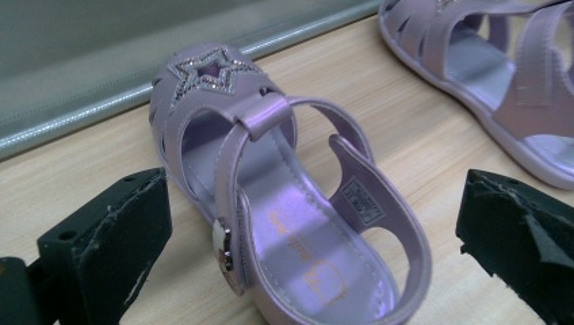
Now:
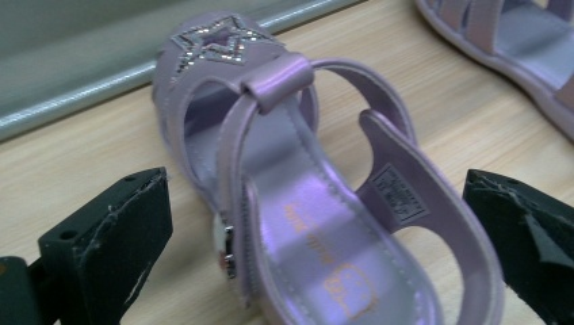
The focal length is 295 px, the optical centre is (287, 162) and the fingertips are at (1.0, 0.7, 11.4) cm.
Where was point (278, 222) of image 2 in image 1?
[264, 227]
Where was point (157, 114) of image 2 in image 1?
[155, 134]
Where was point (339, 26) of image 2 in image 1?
[314, 52]
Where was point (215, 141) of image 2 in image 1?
[213, 161]
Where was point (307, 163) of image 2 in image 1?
[288, 175]
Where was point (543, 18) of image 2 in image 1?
[485, 48]
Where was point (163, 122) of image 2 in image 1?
[161, 142]
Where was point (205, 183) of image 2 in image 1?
[199, 194]
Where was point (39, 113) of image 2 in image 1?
[41, 132]
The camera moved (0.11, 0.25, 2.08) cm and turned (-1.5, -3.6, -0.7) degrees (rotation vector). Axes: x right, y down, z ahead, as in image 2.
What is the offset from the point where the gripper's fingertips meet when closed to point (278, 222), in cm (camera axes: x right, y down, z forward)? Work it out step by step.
Match in image 1: (264, 227)
Lens distortion: small
With the camera's turn undone = (264, 227) rotated by (1.5, 3.6, 0.7) degrees = (282, 219)
Parallax in x = 282 - 278 = 4 px, too small to triangulate
Estimated depth: about 11.5 cm
Right of the camera = (x - centre x) * depth / focal length = (278 - 287) * 11.5 / 295 = -0.4 cm
Down from the camera = (y - centre y) * depth / focal length = (222 - 162) * 11.5 / 295 = 2.3 cm
From the fingertips = (right, down, depth) - fingertips = (-0.4, 2.3, 11.5) - (1.0, 0.7, 11.4) = (-1.4, 1.6, 0.1) cm
Would the fingertips close on that exact spot? maybe
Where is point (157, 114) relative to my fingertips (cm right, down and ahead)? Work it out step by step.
Match in image 1: (155, 134)
Lens distortion: small
With the camera's turn undone = (155, 134) rotated by (1.5, 3.6, 0.7) degrees = (177, 126)
Parallax in x = 177 - 157 = 20 px
Pixels from centre = 177 - 287 = -110 px
Depth = (focal length * move right - pixels from centre * move ahead) / parallax = (295 * 0.11 - (-110) * 2.08) / 20 = (32.45 - (-228.8)) / 20 = 261.25 / 20 = 13.1 cm
Right of the camera = (x - centre x) * depth / focal length = (157 - 287) * 13.1 / 295 = -5.8 cm
Down from the camera = (y - centre y) * depth / focal length = (114 - 162) * 13.1 / 295 = -2.1 cm
From the fingertips = (right, down, depth) - fingertips = (-5.8, -2.1, 13.1) - (1.0, 0.7, 11.4) = (-6.8, -2.8, 1.7) cm
Would the fingertips close on that exact spot? no
